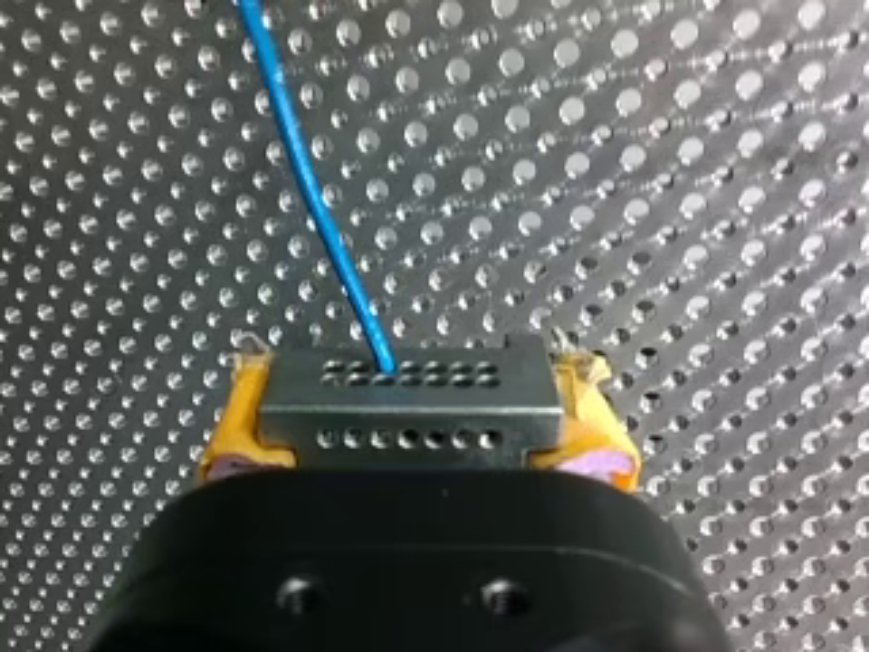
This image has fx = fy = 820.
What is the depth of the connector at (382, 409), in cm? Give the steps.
Physical size ≈ 4.1 cm
Edges: (254, 416), (557, 401)
Size in the image = √((557 - 254)² + (416 - 401)²) = 303 px
Depth = focal length · physical size / size in the image = 820 · 4.1 / 303 = 11.1 cm
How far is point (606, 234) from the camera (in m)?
0.32
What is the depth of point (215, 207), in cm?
35.6
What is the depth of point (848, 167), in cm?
28.2
